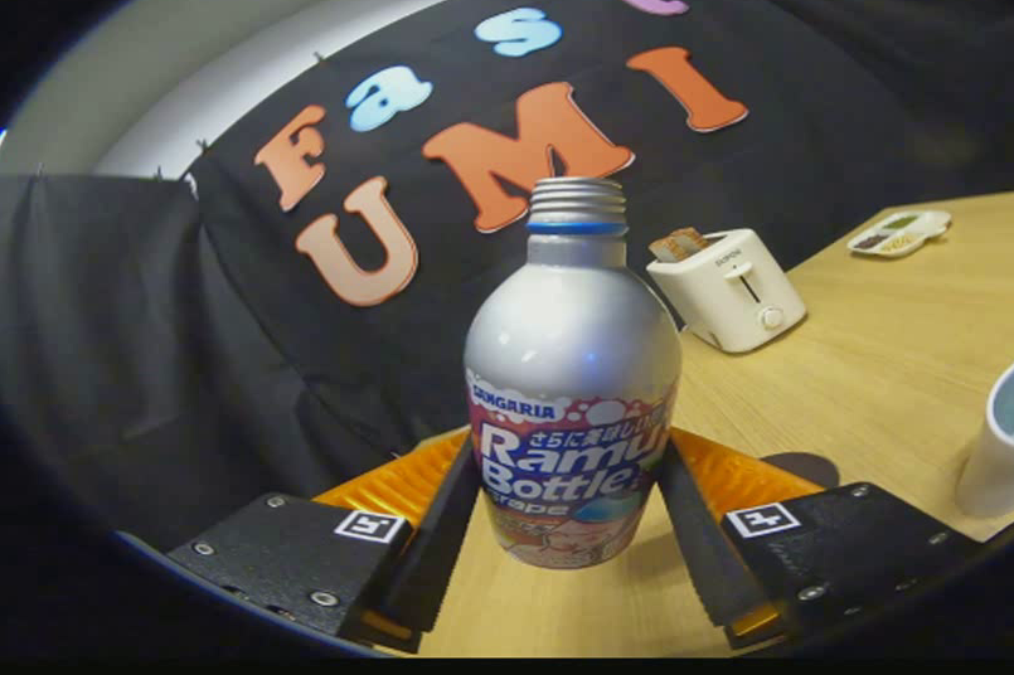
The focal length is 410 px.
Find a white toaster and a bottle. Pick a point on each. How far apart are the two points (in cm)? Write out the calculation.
White toaster: at (728, 290), depth ≈ 48.7 cm
Bottle: at (572, 350), depth ≈ 10.2 cm
Offset across the image ≈ 21.8 cm
Depth offset = 48.7 - 10.2 = 38.5 cm
Distance = √(offset across the image² + depth offset²) = √(21.8² + 38.5²) = 44.2 cm
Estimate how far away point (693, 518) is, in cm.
9.0
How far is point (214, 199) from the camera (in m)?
0.90
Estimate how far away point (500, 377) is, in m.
0.11
